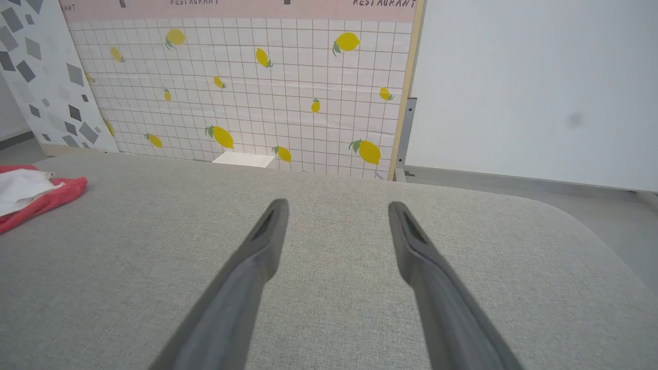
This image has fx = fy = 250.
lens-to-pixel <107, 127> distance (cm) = 110.0
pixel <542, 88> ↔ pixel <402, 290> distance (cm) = 104.1
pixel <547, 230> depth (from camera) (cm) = 34.3
